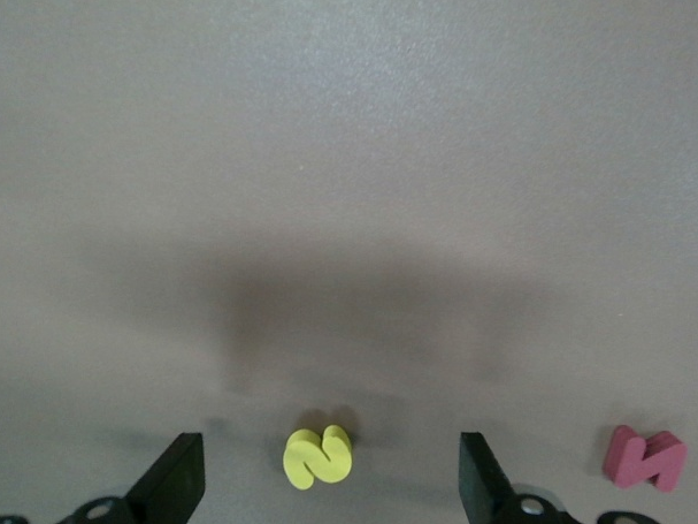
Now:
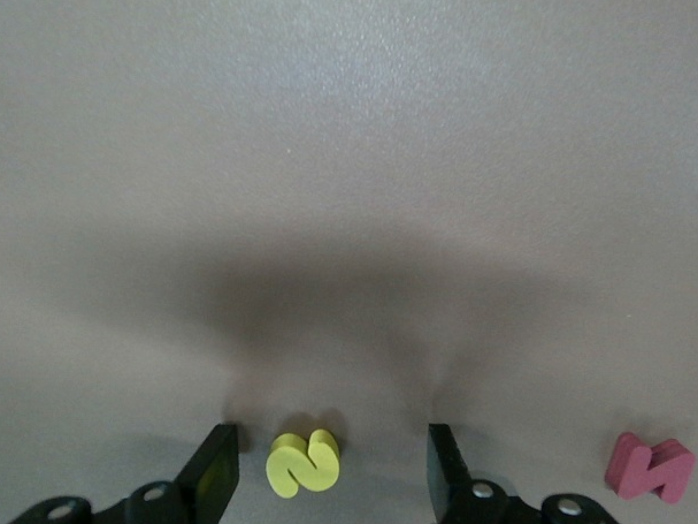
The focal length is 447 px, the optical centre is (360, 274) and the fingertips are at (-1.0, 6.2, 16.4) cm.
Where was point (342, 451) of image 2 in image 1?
[354, 445]
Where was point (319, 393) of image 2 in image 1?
[331, 391]
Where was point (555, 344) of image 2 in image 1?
[553, 343]
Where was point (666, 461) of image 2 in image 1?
[660, 451]
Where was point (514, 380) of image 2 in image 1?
[515, 377]
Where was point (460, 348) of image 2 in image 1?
[464, 347]
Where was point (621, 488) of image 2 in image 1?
[618, 478]
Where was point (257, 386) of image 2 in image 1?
[271, 384]
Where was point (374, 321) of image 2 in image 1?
[382, 323]
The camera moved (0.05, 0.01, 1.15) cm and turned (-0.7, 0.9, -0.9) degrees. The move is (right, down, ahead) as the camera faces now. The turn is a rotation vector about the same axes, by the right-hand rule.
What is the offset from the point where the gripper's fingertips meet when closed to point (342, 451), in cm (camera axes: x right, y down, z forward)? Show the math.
Same point in image 1: (354, 445)
Lens distortion: small
Corrected for the turn = (354, 445) rotated by (0.7, -0.9, 0.9) degrees = (344, 439)
Parallax in y = 439 - 451 = -12 px
Pixels from centre = 439 - 274 = 165 px
Depth = (focal length * move down - pixels from centre * move ahead) / parallax = (447 * 0.01 - 165 * 1.15) / (-12) = (4.47 - 189.75) / (-12) = -185.28 / (-12) = 15.4 cm
Right of the camera = (x - centre x) * depth / focal length = (342 - 360) * 15.4 / 447 = -0.6 cm
Down from the camera = (y - centre y) * depth / focal length = (451 - 274) * 15.4 / 447 = 6.1 cm
Offset = (right, down, depth) - fingertips = (-0.6, 6.1, 15.4) - (-1.0, 6.2, 16.4) = (0.4, -0.1, -1.0) cm
Between the fingers? yes
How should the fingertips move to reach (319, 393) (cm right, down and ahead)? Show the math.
Same point in image 1: (331, 391)
Lens distortion: small
Corrected for the turn = (331, 391) rotated by (0.7, -0.9, 0.9) degrees = (322, 385)
Parallax in y = 385 - 393 = -8 px, too small to triangulate
Depth by eye ≈ 15.0 cm
Right of the camera = (x - centre x) * depth / focal length = (319 - 360) * 15.0 / 447 = -1.4 cm
Down from the camera = (y - centre y) * depth / focal length = (393 - 274) * 15.0 / 447 = 4.0 cm
Offset = (right, down, depth) - fingertips = (-1.4, 4.0, 15.0) - (-1.0, 6.2, 16.4) = (-0.4, -2.2, -1.4) cm
Between the fingers? no
